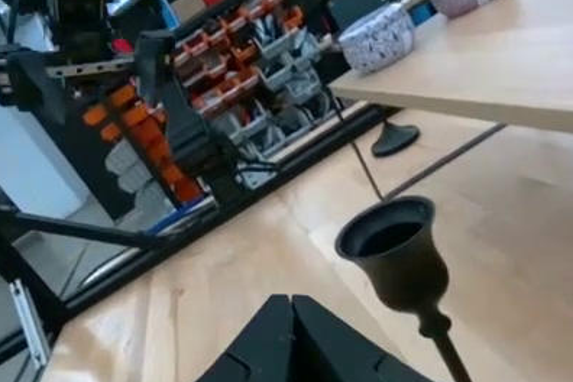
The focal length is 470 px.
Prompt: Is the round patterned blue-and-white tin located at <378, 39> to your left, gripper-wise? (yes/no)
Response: no

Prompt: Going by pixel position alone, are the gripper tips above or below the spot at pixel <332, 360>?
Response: above

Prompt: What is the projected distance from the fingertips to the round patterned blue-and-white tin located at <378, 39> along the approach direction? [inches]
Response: approx. 13.4 inches

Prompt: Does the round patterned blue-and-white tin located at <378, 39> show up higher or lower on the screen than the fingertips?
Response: higher

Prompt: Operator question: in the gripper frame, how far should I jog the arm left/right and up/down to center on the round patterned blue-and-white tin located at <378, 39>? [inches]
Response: 4.2 inches right and 2.8 inches up

